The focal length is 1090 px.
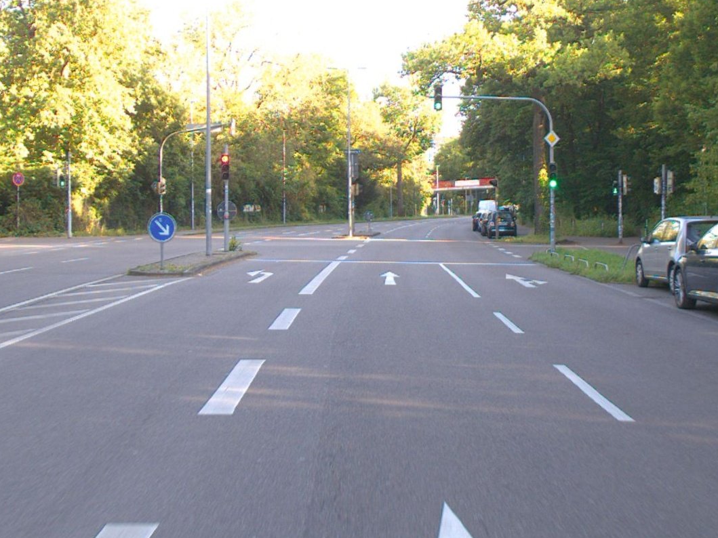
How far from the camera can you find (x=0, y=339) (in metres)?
13.1

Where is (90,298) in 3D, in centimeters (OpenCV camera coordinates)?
(-460, 48, 1893)

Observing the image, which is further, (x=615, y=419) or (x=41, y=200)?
(x=41, y=200)

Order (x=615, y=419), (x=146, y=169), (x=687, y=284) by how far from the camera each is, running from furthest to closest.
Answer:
(x=146, y=169), (x=687, y=284), (x=615, y=419)

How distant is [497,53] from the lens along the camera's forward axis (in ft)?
179

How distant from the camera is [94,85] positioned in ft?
175

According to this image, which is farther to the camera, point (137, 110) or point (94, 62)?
point (137, 110)

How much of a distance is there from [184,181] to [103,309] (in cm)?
5764

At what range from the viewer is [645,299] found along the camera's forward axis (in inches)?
782

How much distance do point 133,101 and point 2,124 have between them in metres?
9.12

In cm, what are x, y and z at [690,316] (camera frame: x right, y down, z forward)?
(507, 70, 1671)

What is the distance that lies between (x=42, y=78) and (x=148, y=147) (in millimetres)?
11836

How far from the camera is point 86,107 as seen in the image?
178 feet

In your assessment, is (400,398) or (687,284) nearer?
(400,398)

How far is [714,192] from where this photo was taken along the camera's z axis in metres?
31.3

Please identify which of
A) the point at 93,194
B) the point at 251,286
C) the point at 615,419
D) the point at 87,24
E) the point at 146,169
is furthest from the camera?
the point at 146,169

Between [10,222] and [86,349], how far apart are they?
43.5 meters

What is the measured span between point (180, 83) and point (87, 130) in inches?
920

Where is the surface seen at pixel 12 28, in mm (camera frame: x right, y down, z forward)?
(-17104, -11332, 53891)

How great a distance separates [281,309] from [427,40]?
137 feet

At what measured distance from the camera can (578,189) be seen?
68.6 m

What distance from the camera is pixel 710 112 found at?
3254cm

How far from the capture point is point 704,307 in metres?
18.2
